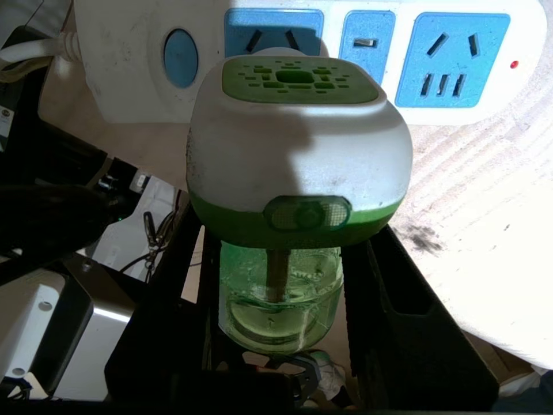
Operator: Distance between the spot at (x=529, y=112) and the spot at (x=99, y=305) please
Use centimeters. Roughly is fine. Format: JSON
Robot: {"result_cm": 36}
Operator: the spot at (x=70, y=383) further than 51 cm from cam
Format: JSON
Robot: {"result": false}
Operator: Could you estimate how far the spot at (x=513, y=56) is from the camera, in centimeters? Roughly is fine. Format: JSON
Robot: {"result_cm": 19}
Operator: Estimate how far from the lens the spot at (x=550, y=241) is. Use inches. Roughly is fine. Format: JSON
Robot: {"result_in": 10}
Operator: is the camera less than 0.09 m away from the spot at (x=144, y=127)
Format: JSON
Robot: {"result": false}
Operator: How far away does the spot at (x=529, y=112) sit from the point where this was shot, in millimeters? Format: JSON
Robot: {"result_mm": 206}
